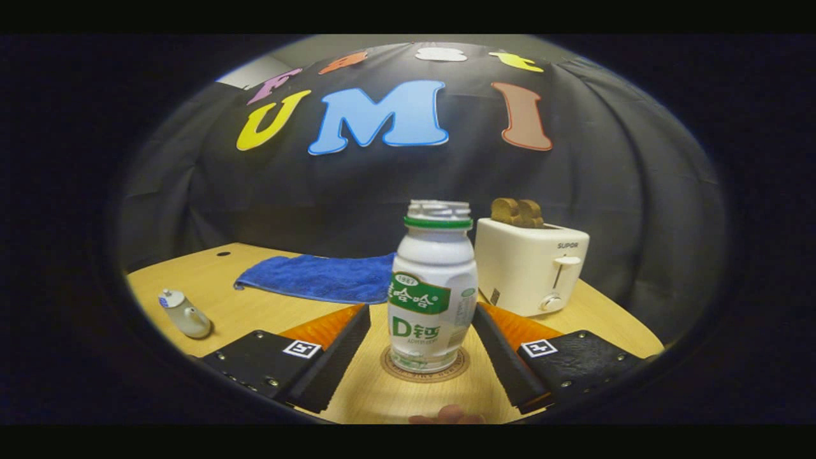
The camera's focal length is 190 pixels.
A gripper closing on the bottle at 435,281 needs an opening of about 6 centimeters.
